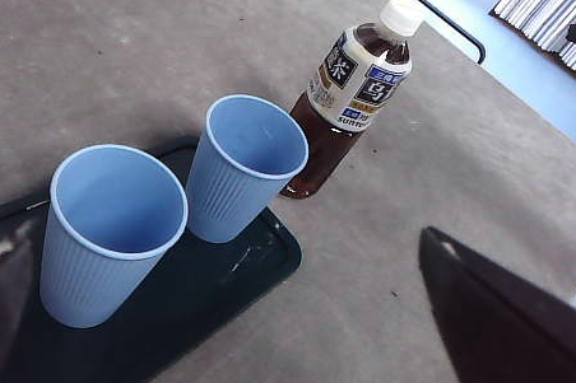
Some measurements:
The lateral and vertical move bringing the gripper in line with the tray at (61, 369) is 11 cm to the left and 21 cm down.
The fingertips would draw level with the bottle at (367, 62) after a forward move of 33 cm.
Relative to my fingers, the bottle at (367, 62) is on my right.
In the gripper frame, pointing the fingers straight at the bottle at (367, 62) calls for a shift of 11 cm to the right and 5 cm down.
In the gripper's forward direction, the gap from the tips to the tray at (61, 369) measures 18 cm.
